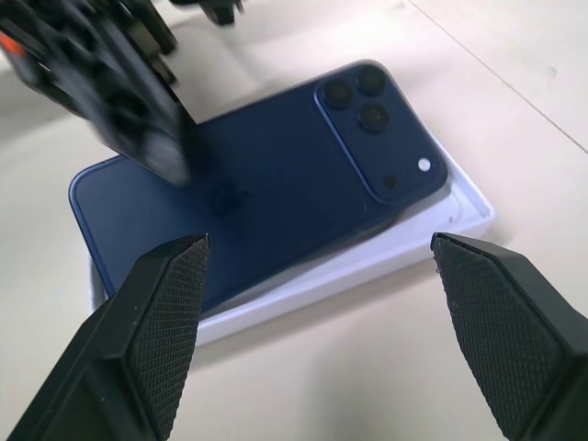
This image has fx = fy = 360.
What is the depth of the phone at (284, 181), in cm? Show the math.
Actual size: about 15.8 cm
Edges: (94, 261), (422, 125)
Size in the image = sqrt((422 - 94)^2 + (261 - 125)^2) = 355 px
Distance from the camera = focal length * actual size / size in the image = 360 * 15.8 / 355 = 16.0 cm
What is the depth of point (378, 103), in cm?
17.7
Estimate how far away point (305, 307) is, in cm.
15.9
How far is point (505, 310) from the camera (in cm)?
6.9
